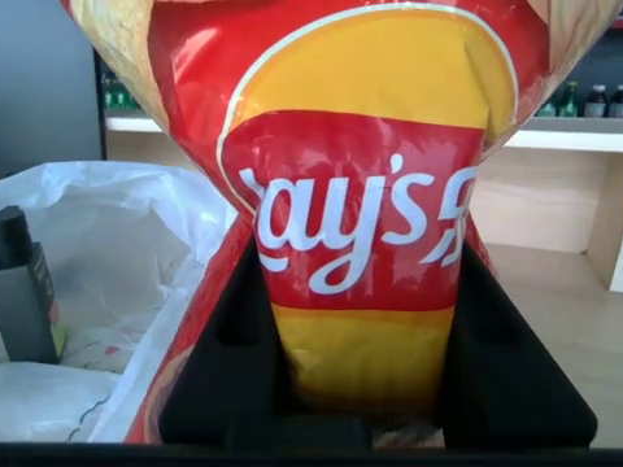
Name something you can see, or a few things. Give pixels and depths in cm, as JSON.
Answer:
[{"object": "bottle", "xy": [20, 292], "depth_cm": 36.7}, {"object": "chips bag", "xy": [361, 247], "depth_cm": 6.8}]

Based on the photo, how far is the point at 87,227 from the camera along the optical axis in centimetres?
47.0

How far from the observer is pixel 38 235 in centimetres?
43.6

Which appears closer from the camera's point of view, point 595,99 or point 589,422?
point 589,422

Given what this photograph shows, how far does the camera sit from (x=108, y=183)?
45.2 centimetres

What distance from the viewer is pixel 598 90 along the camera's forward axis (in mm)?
1582

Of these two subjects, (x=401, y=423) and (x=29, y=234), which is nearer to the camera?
(x=401, y=423)

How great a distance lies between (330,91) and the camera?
2.48 inches

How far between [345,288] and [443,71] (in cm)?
3.7

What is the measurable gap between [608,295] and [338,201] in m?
0.507

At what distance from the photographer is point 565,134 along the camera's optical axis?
46.7cm

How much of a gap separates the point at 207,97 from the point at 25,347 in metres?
0.410

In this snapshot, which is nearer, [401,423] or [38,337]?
[401,423]

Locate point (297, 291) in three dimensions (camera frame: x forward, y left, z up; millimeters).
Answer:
(71, 2, -10)

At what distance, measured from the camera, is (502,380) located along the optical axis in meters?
0.067

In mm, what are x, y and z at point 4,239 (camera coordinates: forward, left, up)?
(366, 261, -5)

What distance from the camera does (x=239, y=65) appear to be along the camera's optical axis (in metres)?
0.067

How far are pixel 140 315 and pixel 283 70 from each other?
461 millimetres
